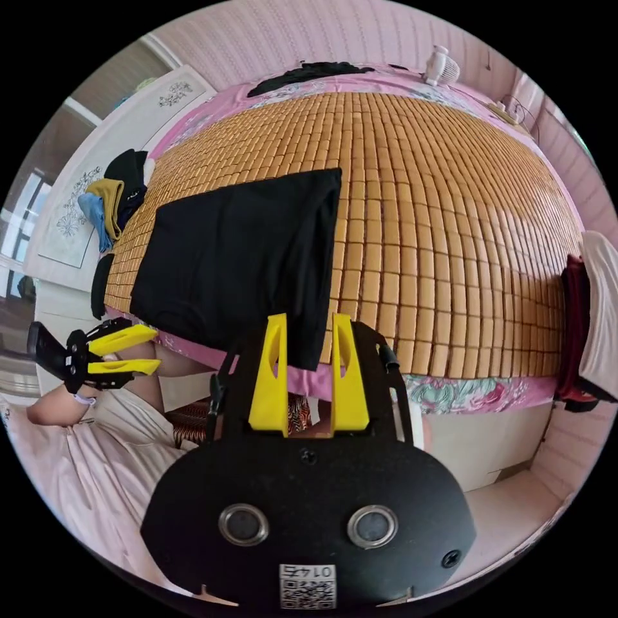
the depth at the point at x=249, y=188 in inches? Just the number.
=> 11.2
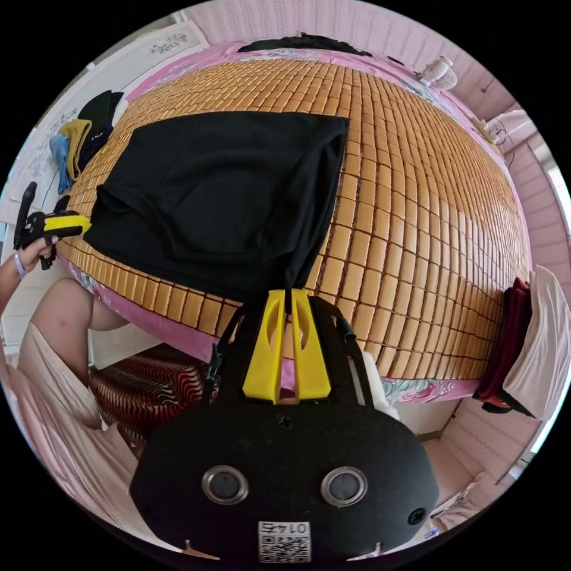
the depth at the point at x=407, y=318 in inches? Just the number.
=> 6.9
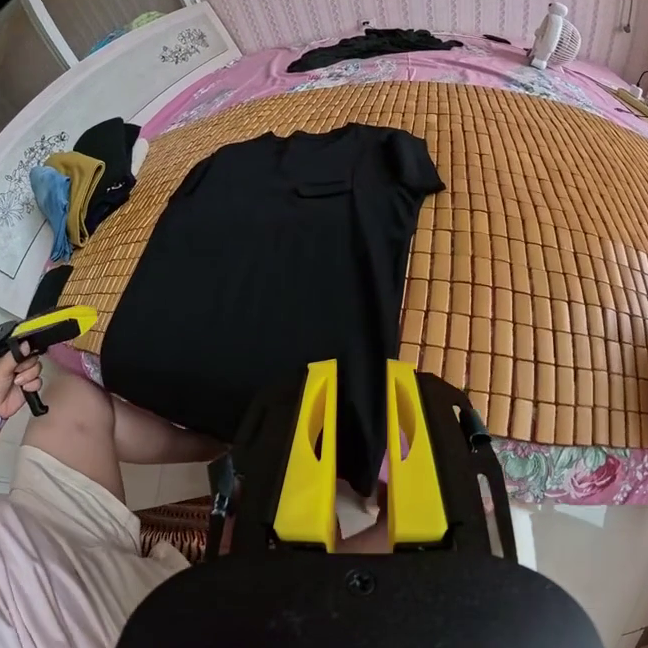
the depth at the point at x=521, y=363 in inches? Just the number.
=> 9.1
